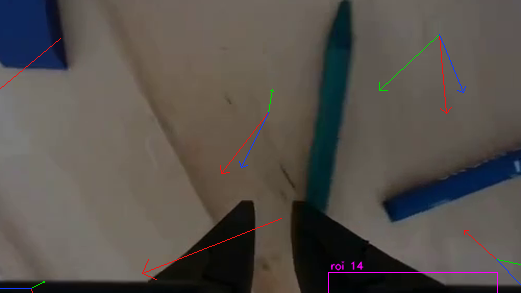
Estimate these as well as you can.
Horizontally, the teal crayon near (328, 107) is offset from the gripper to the right.
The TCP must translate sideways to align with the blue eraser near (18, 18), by 7.7 cm to the left.
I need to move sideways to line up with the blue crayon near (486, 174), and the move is 6.4 cm to the right.
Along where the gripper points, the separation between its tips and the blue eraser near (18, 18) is 0.8 cm.
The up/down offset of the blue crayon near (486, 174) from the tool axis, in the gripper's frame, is 1.6 cm up.
